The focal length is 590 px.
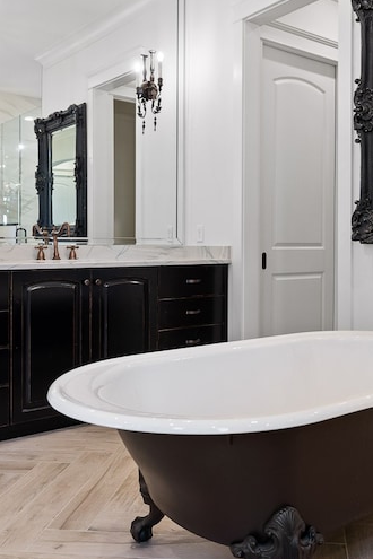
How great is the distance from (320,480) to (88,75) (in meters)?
2.88

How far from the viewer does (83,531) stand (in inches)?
82.4

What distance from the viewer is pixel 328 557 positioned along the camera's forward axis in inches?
72.5

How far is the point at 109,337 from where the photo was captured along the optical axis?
329cm

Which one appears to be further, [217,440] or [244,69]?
[244,69]

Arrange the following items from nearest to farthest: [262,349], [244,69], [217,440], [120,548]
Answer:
[217,440]
[120,548]
[262,349]
[244,69]

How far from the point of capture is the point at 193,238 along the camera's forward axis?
156 inches

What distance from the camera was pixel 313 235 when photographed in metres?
3.93

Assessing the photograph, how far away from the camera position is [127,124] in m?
3.82

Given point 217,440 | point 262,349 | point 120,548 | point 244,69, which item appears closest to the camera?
point 217,440

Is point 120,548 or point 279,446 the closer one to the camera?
point 279,446

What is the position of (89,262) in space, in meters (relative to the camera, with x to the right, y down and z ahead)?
(-0.50, -0.10, 3.21)

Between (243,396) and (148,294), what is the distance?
1.26m

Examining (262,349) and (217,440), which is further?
(262,349)

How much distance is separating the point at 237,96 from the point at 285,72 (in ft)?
1.48

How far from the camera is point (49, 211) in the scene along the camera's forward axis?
3.51 m

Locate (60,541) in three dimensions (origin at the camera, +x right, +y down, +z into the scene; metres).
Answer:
(-0.40, 0.85, 2.03)

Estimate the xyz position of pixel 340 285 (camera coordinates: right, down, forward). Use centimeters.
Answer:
(78, 3, 293)

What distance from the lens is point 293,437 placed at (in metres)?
1.47

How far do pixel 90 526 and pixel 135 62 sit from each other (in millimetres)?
2802

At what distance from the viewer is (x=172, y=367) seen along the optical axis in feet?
6.85

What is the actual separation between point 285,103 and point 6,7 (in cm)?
173

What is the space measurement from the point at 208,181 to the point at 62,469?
1975mm
